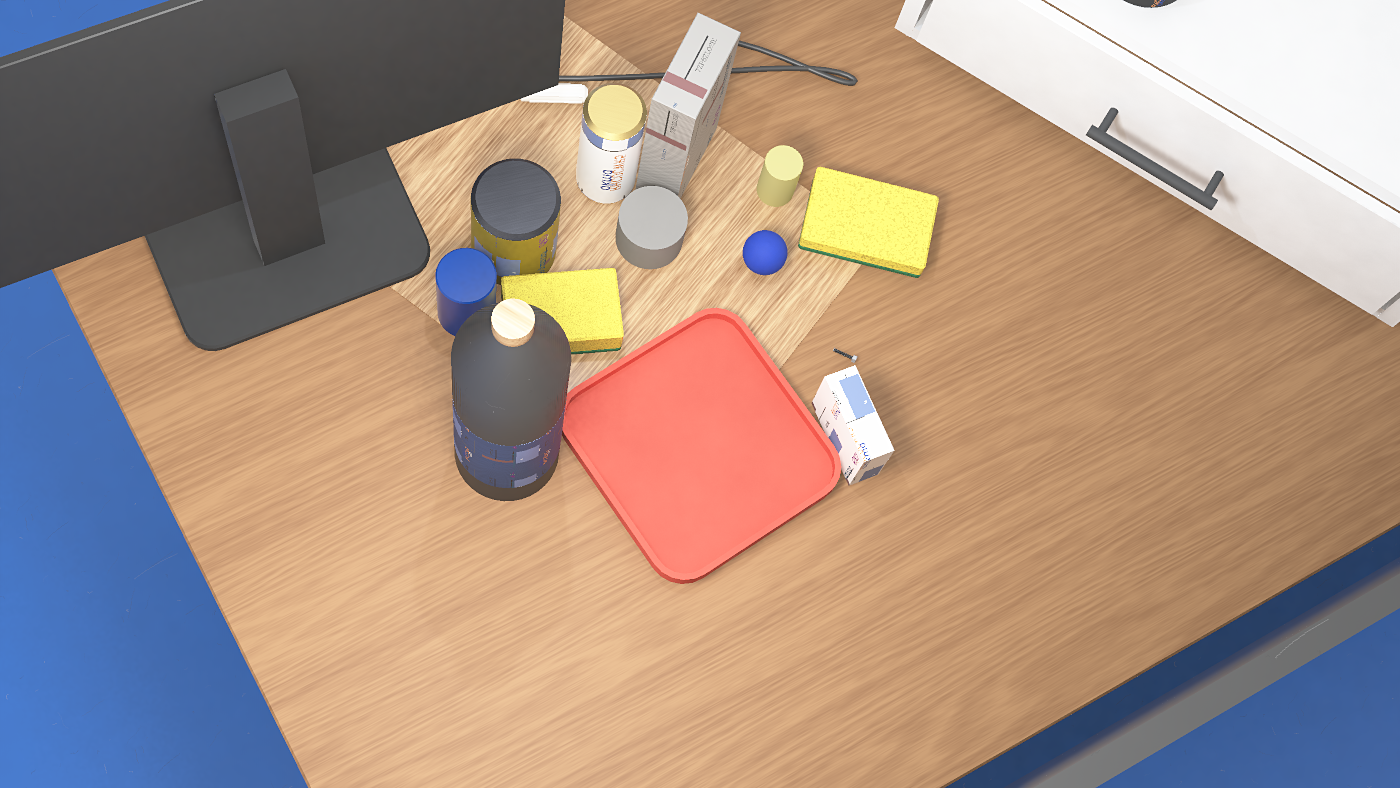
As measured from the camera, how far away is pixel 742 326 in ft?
5.56

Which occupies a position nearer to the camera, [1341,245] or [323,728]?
[323,728]

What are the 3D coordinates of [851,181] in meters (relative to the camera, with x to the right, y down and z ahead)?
(0.135, -0.189, 1.741)

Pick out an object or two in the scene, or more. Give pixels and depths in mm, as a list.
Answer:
- can [610,142]: 1617 mm
- box [687,105]: 1577 mm

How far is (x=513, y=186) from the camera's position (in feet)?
5.29

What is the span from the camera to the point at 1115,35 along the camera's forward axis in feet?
5.42

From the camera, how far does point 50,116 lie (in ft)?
4.45

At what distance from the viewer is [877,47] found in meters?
1.82

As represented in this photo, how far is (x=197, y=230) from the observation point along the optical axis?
5.499 ft

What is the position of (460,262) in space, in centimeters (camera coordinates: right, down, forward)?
(-19.7, -10.8, 161.4)

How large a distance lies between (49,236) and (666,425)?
0.52m

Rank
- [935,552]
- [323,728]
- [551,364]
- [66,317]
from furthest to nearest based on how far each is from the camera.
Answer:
1. [66,317]
2. [935,552]
3. [323,728]
4. [551,364]

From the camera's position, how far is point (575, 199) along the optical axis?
1.73 m

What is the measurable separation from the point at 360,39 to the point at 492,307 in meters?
0.22

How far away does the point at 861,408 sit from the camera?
1625 millimetres

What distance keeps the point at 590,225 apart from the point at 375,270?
192 mm

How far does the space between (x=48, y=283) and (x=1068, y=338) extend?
1223 millimetres

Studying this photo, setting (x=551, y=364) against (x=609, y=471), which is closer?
(x=551, y=364)
